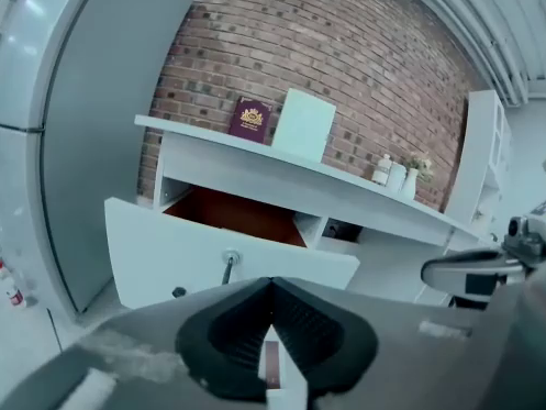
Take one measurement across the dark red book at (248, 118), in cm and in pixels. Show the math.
Physical size ≈ 15.5 cm
Edge pixels: (233, 114), (267, 124)
Size in the image = √((267 − 233)² + (124 − 114)²) = 35 px
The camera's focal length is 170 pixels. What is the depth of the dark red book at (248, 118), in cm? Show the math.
Distance = focal length × physical size / size in the image = 170 × 15.5 / 35 = 75.3 cm
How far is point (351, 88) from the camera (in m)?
0.727
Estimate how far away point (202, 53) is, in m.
0.625
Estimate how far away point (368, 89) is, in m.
0.733
